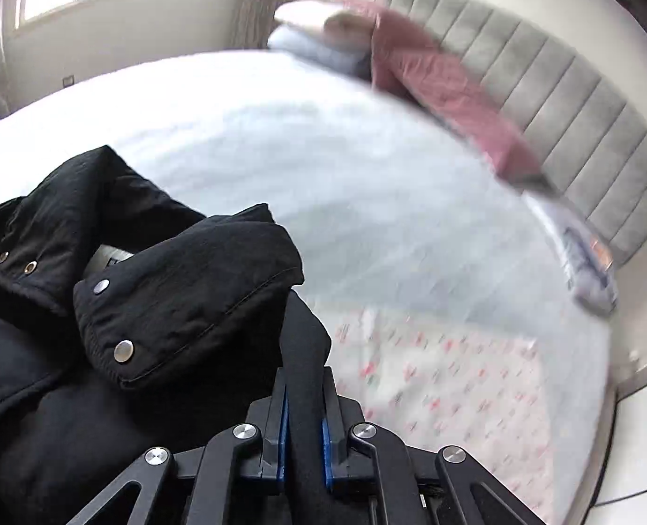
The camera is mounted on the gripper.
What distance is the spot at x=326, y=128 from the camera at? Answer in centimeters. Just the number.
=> 56.3
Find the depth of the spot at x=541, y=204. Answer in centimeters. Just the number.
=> 66.6
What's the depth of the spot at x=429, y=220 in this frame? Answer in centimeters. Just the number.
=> 45.7
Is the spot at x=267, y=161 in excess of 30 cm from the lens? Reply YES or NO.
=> YES
